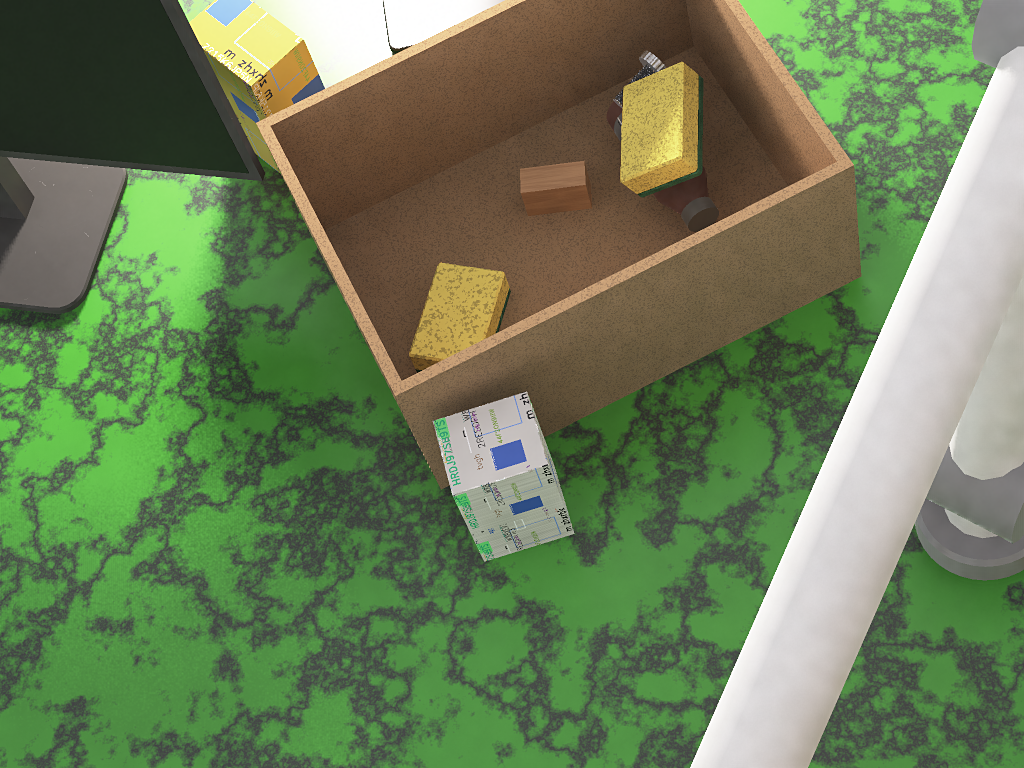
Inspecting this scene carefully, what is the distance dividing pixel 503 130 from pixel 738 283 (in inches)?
12.29

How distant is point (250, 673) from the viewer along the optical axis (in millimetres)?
1715

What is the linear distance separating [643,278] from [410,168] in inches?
13.24

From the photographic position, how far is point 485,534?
1.682 m

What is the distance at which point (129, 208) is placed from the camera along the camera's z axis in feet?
6.432

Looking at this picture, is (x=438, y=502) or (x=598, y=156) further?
(x=598, y=156)

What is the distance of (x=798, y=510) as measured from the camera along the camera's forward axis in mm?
1696

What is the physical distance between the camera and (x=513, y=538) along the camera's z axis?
1701 millimetres

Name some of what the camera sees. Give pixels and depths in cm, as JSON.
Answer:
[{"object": "block", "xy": [555, 188], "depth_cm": 183.6}, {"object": "box", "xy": [503, 476], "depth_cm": 161.1}]

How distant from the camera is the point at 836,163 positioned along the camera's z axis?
1643 mm

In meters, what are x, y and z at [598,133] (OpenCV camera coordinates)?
(0.078, -0.227, 1.902)

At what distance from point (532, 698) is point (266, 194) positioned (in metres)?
0.562

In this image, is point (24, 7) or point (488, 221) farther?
point (488, 221)

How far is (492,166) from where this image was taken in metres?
1.905

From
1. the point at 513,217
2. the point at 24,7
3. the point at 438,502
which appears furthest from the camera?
the point at 513,217

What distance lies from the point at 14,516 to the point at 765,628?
2.776 feet

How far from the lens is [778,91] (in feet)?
5.618

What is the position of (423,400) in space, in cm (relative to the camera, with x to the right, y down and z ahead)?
(-6.9, 1.3, 163.9)
